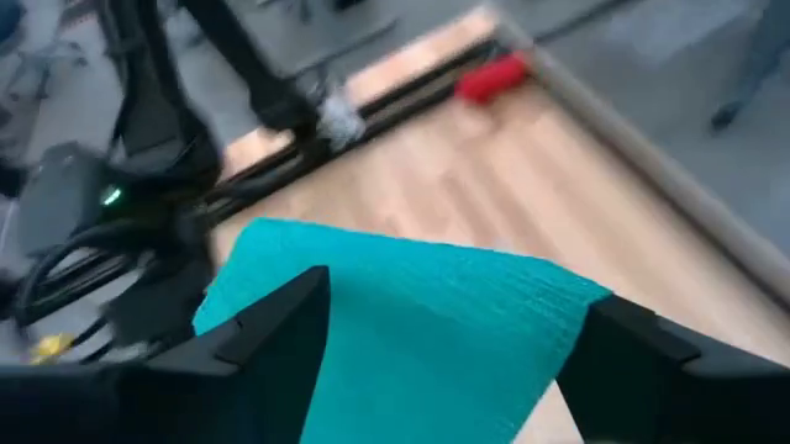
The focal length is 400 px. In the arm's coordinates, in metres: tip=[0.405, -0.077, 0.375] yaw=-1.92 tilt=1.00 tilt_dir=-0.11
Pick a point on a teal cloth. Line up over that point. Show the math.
Teal cloth: at (457, 318)
Where the gripper would land: (431, 288)
Offset right in the image ≈ 0.007 m
Offset up in the image ≈ -0.010 m
Image right, in the arm's axes = (cos(yaw), sin(yaw)) = (cos(-1.92), sin(-1.92)) = (-0.342, -0.940)
Image up, in the arm's axes = (-sin(yaw), cos(yaw)) = (0.940, -0.342)
Move = offset right × image right + offset up × image up = 0.007 × (-0.342, -0.940) + (-0.010) × (0.940, -0.342) = (-0.012, -0.003) m
Goal = tip + move = (0.405, -0.077) + (-0.012, -0.003) = (0.393, -0.080) m
Distance to move = √((-0.012)² + (-0.003)²) = 0.012 m
Lined up before the move (within 0.02 m)? 0.012 < 0.02, so yes
